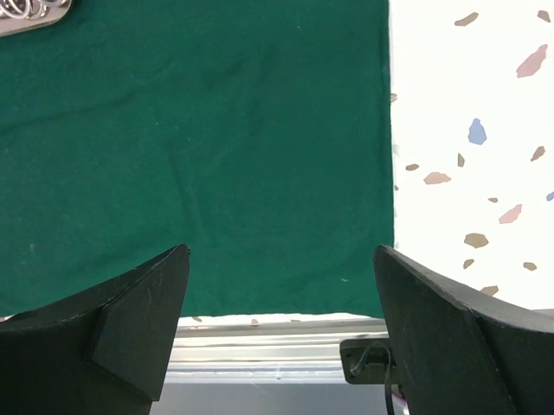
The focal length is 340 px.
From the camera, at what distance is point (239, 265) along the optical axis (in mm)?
342

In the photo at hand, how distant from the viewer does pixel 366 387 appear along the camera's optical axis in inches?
16.46

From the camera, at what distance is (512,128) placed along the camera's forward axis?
246 mm

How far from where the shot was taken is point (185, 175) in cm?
29.7

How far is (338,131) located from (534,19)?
0.454ft

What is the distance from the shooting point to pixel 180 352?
0.435 m

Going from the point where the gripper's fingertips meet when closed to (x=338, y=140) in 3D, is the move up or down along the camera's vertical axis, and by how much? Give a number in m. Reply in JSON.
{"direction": "up", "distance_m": 0.074}

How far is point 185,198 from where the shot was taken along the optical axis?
0.309 meters

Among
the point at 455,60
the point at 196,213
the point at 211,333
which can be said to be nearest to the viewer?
the point at 455,60

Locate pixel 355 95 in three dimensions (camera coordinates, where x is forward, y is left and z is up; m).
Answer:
(0.246, -0.052, 0.085)

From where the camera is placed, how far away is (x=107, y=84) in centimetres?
26.3

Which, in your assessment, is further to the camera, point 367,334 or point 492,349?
point 367,334

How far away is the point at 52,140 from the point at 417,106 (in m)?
0.305

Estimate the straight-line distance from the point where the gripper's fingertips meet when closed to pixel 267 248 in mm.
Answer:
179

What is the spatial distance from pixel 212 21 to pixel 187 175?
0.123m

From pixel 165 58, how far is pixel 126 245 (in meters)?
0.191

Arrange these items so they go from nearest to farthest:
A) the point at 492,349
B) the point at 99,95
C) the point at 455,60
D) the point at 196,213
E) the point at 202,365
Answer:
the point at 492,349, the point at 455,60, the point at 99,95, the point at 196,213, the point at 202,365

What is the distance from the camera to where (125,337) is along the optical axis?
0.091m

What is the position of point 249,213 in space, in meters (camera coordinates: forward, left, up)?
(0.309, 0.031, 0.000)

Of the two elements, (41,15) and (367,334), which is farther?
(367,334)

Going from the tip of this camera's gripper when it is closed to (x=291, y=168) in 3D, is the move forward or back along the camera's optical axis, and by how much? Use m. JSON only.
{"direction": "forward", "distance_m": 0.132}

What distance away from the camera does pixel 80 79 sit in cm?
26.4

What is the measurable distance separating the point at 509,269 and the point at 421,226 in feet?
0.313

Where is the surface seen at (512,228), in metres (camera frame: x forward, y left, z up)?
(0.287, -0.194, -0.013)

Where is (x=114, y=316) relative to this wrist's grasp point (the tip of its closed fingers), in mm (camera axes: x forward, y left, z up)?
(-65, 41, -8)

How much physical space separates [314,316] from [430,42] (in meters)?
0.278

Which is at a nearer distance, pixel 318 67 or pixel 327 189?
pixel 318 67
